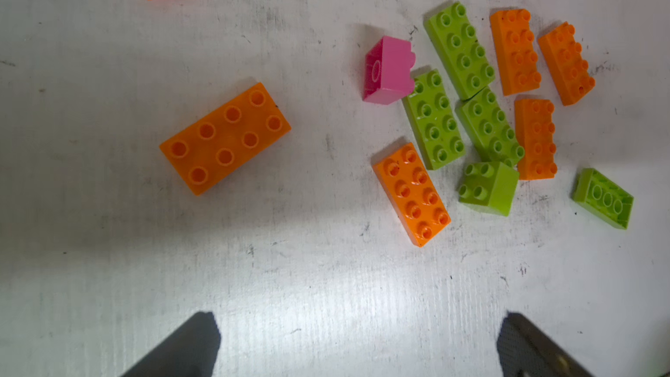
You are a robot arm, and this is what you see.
Query: Quick check: is the lime green studded plastic brick at [451, 31] within 9.3cm of the fingertips on the gripper, as the crow flies?
Result: No.
Query: which way should the gripper go, right or left, to line up with the small pink plastic brick at [390, 59]?
Result: Right.
Query: Would the fingertips end up short of the small pink plastic brick at [390, 59] if the gripper moved forward exactly 30cm?
Result: No.
